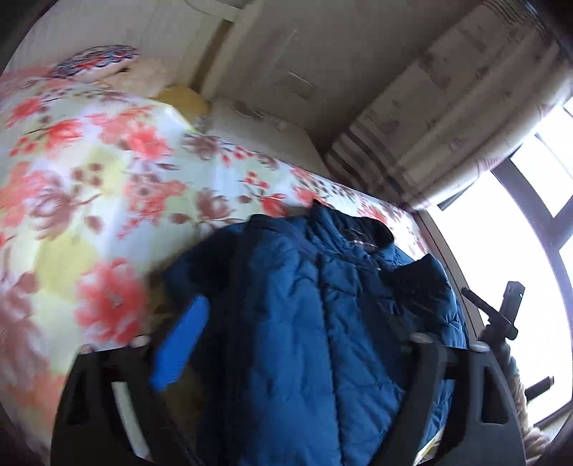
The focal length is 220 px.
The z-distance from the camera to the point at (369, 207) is 0.521 metres.
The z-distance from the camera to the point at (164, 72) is 0.607 metres.
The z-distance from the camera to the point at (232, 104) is 0.847 metres.
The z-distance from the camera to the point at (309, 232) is 0.291 metres.
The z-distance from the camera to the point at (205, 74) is 0.711 metres.
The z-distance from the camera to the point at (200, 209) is 0.240 metres.
